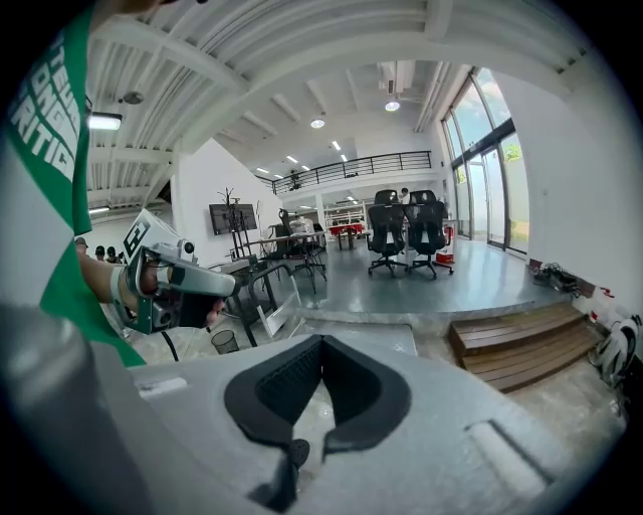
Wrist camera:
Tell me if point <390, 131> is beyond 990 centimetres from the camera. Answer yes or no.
No.

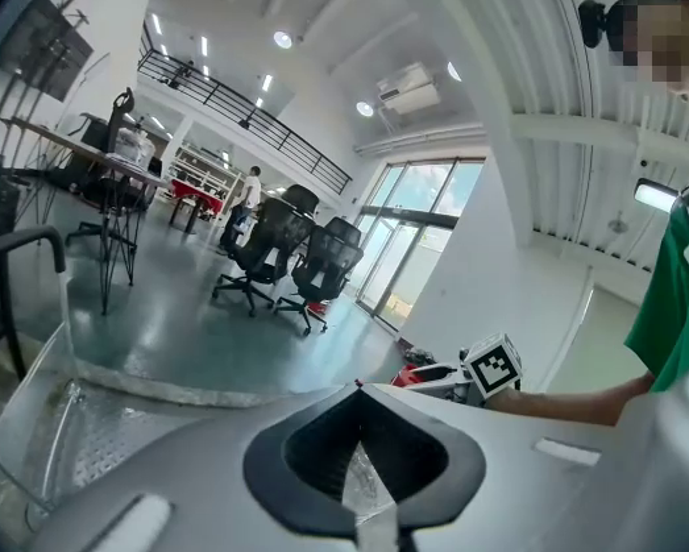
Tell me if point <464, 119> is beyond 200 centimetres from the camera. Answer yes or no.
Yes.

